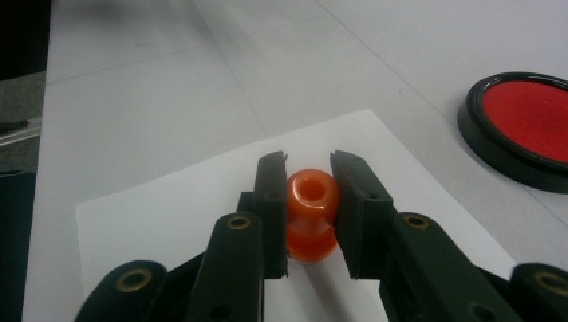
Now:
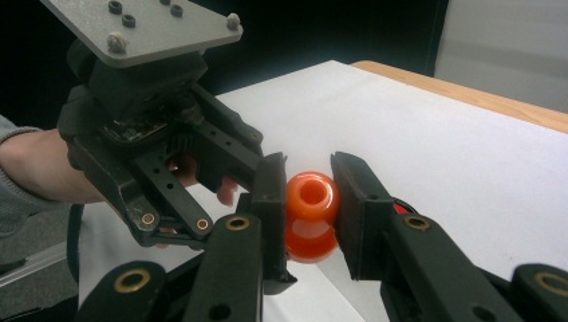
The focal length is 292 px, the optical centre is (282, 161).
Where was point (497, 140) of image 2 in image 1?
out of view
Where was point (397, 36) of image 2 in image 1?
out of view
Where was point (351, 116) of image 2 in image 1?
out of view
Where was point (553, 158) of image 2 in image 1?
out of view
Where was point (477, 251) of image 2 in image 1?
out of view
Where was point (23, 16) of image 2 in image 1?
out of view
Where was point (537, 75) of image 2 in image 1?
out of view
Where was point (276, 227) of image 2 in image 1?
on the gripper
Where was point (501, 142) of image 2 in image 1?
out of view
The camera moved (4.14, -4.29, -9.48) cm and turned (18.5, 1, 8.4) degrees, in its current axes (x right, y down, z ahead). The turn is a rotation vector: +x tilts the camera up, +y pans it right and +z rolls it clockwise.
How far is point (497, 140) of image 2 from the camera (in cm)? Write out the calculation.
Match in image 1: out of view, so can't triangulate
Estimated depth ≈ 33.2 cm
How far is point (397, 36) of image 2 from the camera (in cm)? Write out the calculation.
Match in image 1: out of view, so can't triangulate
Estimated depth ≈ 124.4 cm
